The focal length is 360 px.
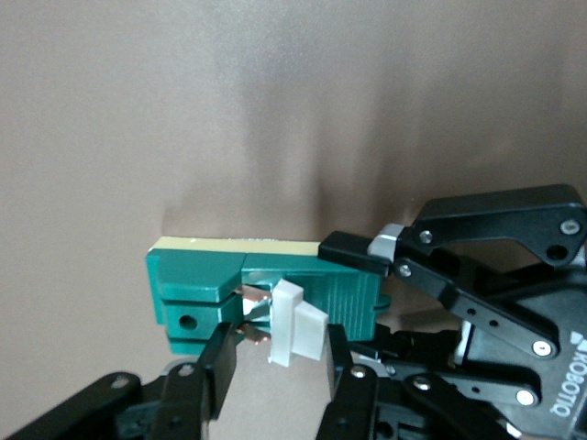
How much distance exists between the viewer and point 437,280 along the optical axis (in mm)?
146

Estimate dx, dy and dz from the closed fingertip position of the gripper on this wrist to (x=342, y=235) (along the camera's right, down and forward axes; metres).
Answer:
(0.035, -0.053, 0.018)

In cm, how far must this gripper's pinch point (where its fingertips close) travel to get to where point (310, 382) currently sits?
8.0

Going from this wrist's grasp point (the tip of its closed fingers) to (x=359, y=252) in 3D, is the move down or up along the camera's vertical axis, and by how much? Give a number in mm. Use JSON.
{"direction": "up", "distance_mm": 45}

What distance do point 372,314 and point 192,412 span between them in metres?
0.105

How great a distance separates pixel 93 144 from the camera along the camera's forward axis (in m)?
0.182

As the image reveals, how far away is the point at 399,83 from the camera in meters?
0.163

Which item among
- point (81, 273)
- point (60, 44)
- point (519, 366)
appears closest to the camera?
point (519, 366)

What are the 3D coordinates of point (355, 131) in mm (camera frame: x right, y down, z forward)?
(29, -44, 172)

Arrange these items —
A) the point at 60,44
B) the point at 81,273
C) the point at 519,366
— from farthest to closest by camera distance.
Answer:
the point at 81,273 → the point at 60,44 → the point at 519,366

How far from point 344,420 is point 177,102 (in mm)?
154

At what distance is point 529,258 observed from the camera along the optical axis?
0.188 metres

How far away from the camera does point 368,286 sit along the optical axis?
16.9 cm

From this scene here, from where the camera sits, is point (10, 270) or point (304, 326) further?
point (10, 270)

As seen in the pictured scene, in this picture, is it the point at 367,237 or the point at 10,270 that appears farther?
the point at 10,270

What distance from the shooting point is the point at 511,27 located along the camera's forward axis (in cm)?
15.2

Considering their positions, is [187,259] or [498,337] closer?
[498,337]

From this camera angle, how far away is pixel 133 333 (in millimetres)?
222

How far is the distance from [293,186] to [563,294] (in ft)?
0.398

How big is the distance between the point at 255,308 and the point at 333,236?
52 mm

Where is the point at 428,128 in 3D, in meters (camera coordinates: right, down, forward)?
(0.063, -0.044, 0.169)

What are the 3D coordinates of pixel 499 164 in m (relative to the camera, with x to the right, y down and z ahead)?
(0.100, -0.028, 0.173)

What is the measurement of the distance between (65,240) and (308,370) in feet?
0.542

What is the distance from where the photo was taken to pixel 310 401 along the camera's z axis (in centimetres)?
23.3

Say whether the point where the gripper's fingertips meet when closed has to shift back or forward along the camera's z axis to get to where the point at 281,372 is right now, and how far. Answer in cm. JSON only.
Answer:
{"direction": "forward", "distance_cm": 6.2}

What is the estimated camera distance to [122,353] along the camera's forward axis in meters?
0.229

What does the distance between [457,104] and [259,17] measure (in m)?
0.099
